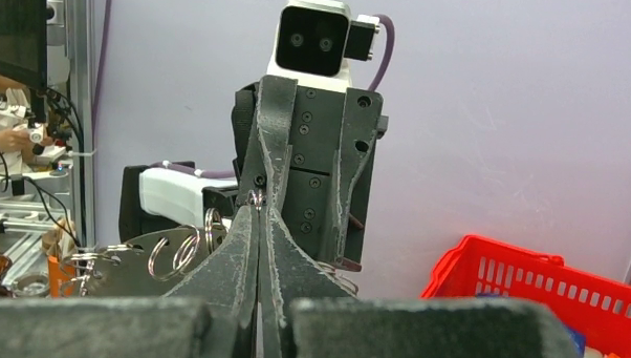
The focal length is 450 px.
Between the spot at <50, 26> and the spot at <23, 341>, the more distant from the lens is the spot at <50, 26>.
Straight-line distance, the spot at <23, 341> to the spot at <50, 26>: 0.75 m.
The segment joining the spot at <44, 181> and the spot at <109, 93> has a length of 0.18 m.
Of the two, the spot at <567, 190> and the spot at <144, 23>, the one nearest the camera is the spot at <144, 23>.
Measured from the camera, the spot at <109, 93> is 0.71 m away.
The spot at <512, 45> and the spot at <144, 23> are 0.60 m apart.
